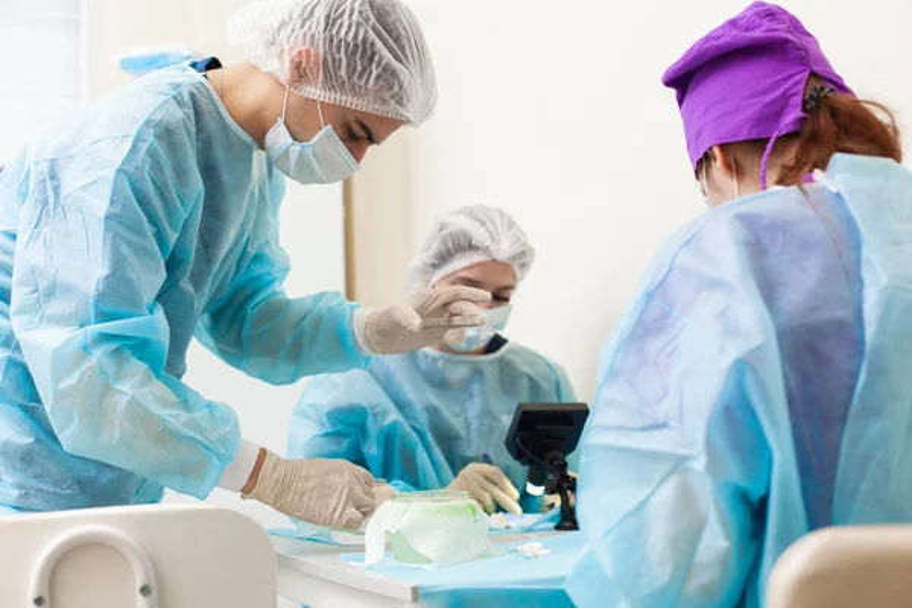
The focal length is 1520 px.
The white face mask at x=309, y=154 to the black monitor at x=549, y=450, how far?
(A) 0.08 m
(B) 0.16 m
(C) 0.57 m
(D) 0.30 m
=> C
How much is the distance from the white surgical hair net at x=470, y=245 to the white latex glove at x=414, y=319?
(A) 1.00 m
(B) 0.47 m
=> B
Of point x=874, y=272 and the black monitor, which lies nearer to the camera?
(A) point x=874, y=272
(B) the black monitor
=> A
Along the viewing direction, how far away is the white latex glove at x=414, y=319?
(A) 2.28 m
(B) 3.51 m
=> A
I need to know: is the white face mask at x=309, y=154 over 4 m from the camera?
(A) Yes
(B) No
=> B
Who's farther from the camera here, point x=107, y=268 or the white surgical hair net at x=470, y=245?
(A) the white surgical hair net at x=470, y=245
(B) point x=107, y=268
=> A
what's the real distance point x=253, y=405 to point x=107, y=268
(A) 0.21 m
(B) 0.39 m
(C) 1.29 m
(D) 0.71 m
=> C
